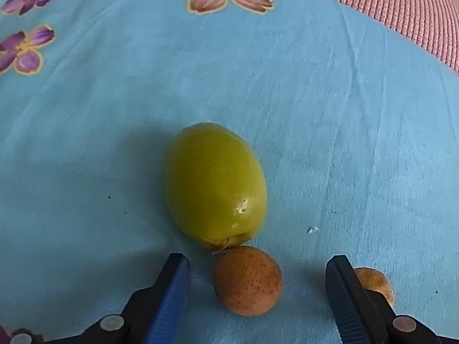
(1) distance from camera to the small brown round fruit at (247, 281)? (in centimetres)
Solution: Approx. 10.8 centimetres
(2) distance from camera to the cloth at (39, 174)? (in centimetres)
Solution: Approx. 11.6 centimetres
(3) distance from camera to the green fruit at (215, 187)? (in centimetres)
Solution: Approx. 11.0 centimetres
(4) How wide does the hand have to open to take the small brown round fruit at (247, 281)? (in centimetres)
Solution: Approx. 2.5 centimetres
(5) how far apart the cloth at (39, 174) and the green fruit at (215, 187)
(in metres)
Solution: Approx. 0.079 metres
